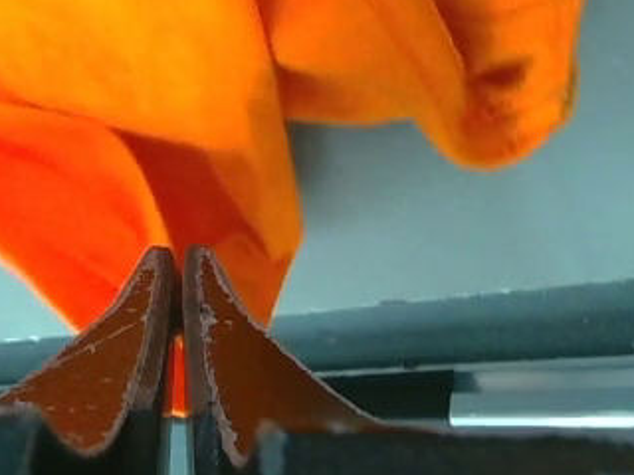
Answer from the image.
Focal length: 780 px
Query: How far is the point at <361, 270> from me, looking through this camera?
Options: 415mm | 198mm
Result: 198mm
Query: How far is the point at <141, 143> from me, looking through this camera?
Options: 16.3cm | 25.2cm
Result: 16.3cm
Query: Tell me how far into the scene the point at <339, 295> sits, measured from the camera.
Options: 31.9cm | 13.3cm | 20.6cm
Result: 20.6cm
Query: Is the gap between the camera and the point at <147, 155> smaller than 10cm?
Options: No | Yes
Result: No
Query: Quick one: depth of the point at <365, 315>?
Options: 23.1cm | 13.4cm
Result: 23.1cm
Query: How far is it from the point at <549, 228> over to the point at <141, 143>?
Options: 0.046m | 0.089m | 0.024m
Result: 0.089m
